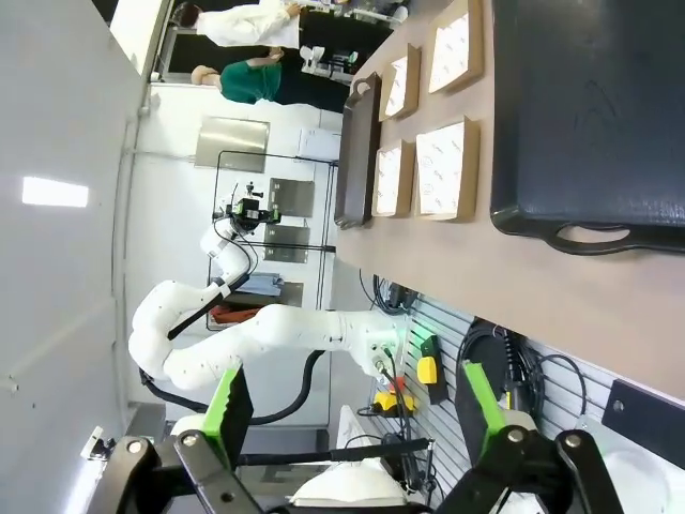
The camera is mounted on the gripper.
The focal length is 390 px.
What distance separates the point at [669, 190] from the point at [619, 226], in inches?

2.3 in

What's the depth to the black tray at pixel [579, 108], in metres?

0.310 m

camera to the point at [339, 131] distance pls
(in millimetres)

4359 mm

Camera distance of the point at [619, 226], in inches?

10.7 in

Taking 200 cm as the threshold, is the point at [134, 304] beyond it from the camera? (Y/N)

Y

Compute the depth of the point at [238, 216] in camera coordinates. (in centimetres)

103.4 cm

